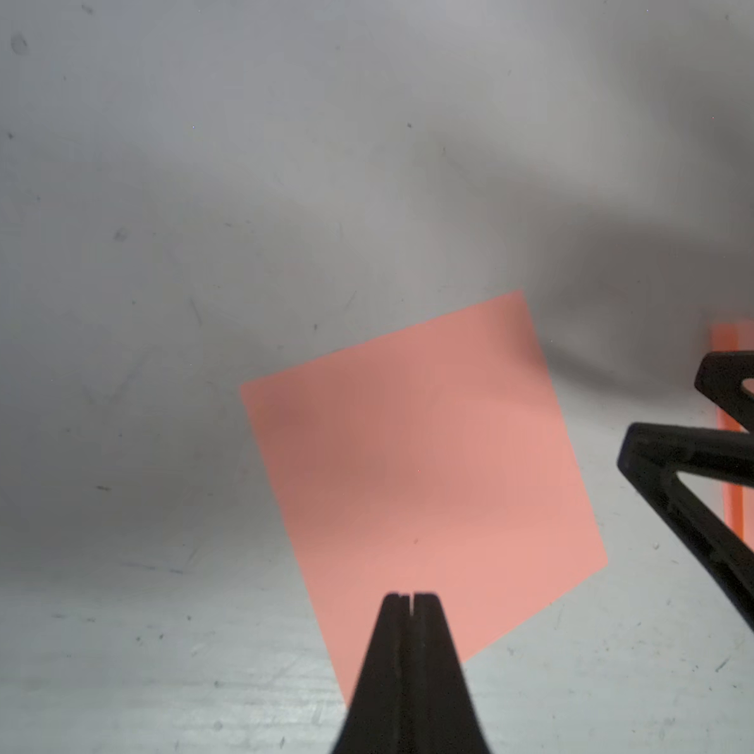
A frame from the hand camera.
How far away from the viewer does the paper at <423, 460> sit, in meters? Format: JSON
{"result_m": 0.16}
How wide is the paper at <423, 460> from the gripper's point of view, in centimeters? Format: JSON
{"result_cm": 12}
